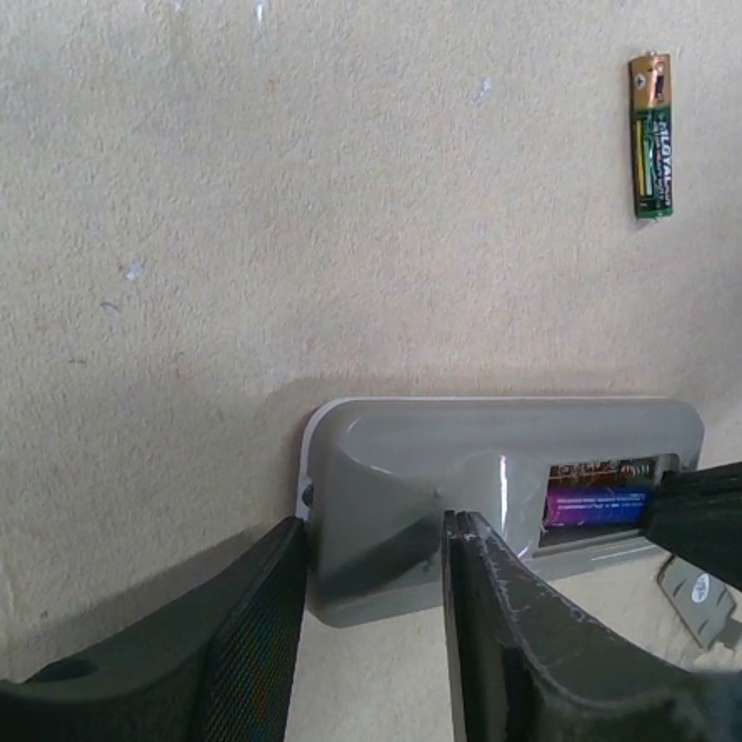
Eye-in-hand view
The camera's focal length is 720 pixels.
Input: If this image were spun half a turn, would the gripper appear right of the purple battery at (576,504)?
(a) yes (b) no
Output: (a) yes
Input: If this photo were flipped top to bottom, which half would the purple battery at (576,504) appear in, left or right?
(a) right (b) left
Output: (a) right
